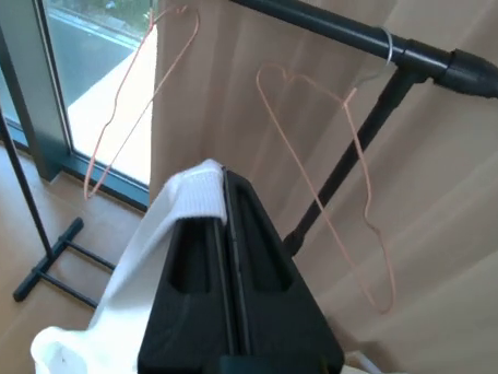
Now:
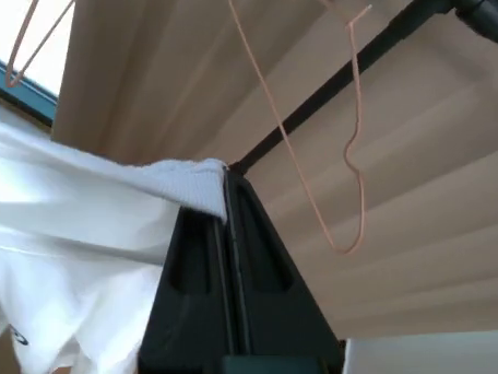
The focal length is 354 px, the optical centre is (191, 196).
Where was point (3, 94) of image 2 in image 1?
[113, 193]
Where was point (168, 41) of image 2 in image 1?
[228, 135]
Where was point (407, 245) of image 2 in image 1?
out of view
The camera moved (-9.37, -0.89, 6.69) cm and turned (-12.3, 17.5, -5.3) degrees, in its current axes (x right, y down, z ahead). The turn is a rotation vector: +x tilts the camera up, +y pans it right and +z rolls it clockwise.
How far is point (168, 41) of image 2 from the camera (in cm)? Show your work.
Same point in image 1: (228, 135)
Lens distortion: small
Corrected for the turn = (228, 135) rotated by (12.3, -17.5, 5.3) degrees = (127, 49)
Shift in x = 127 − 168 = -41 px
Pixels from centre = 127 − 191 = -64 px
Depth = (focal length × move right − pixels from centre × move ahead) / shift = (354 × (-9.37) − (-64) × 6.69) / (-41) = (-3316.98 − (-428.16)) / (-41) = -2888.82 / (-41) = 70.5 cm
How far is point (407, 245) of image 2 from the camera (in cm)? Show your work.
Same point in image 1: out of view, so can't triangulate
Estimated depth ≈ 89.9 cm
